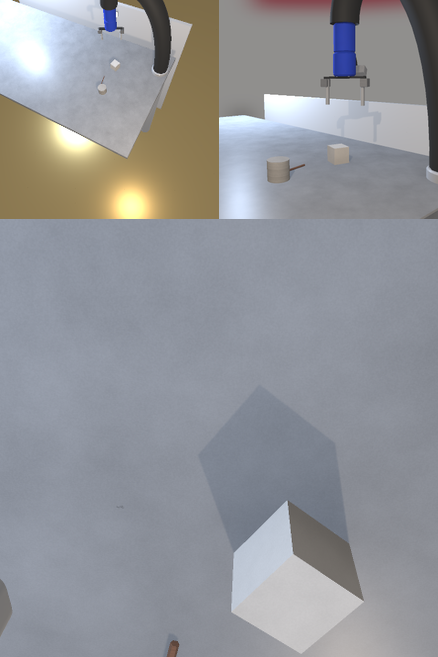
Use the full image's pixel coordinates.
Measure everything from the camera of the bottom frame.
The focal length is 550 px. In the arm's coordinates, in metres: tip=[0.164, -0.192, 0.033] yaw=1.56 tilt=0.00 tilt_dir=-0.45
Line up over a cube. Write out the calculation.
Cube: at (294, 579)
Going straight down, the gripper lands at: (251, 369)
Error right in the image ≈ 0.017 m
Error up in the image ≈ -0.074 m
Image right, in the arm's axes = (cos(yaw), sin(yaw)) = (cos(1.56), sin(1.56)) = (0.011, 1.000)
Image up, in the arm's axes = (-sin(yaw), cos(yaw)) = (-1.000, 0.011)
Move = error right × image right + error up × image up = 0.017 × (0.011, 1.000) + (-0.074) × (-1.000, 0.011) = (0.074, 0.016) m
Target = tip + move = (0.164, -0.192) + (0.074, 0.016) = (0.238, -0.176) m
Distance to move = √(0.074² + 0.016²) = 0.076 m
Already lined up (within 0.02 m)? 0.076 ≥ 0.02, so no
